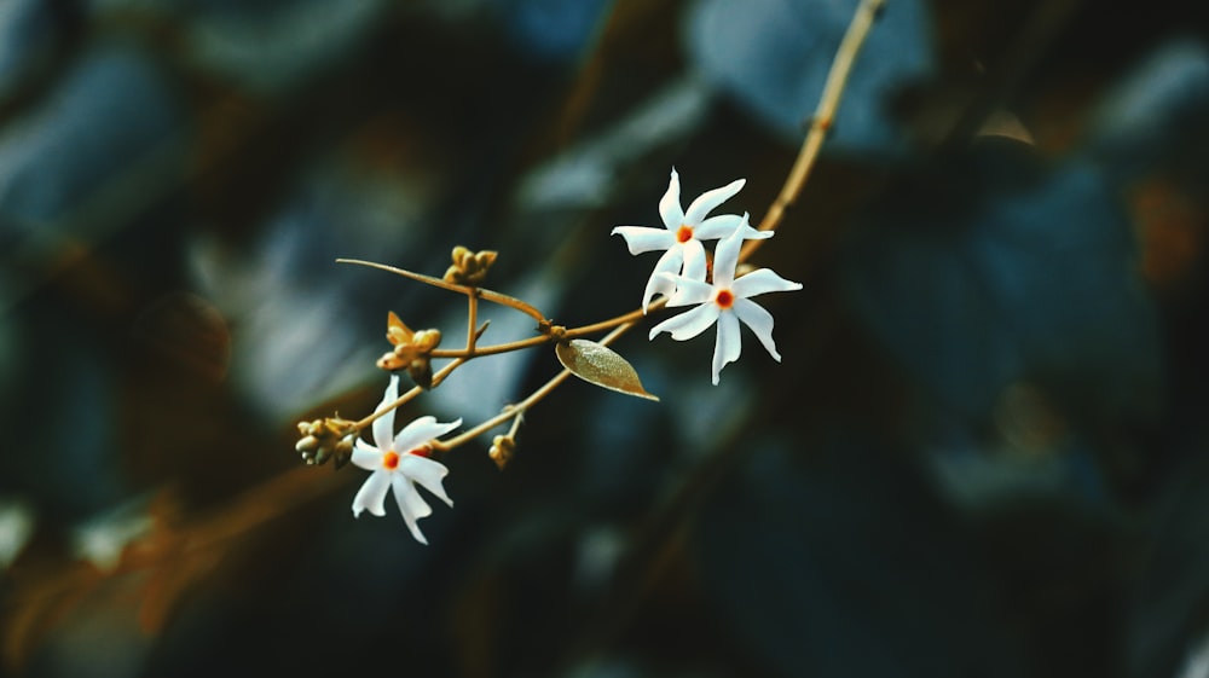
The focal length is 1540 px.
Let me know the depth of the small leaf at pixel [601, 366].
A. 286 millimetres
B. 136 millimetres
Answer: A
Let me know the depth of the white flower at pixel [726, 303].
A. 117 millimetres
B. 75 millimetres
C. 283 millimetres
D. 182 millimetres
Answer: C
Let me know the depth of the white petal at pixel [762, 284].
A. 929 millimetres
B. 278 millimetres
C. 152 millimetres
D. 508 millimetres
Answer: B
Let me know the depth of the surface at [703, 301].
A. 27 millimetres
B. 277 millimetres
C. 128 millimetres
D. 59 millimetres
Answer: B
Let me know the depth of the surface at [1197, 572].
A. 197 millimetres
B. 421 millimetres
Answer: B
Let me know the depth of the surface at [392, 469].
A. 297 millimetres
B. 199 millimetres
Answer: A
